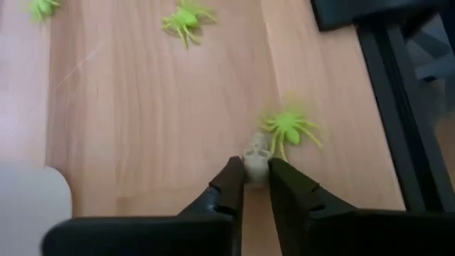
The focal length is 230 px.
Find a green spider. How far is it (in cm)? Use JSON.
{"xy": [288, 124], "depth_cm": 11.4}
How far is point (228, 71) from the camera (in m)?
0.126
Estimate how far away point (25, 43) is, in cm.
15.5
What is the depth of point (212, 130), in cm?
12.1
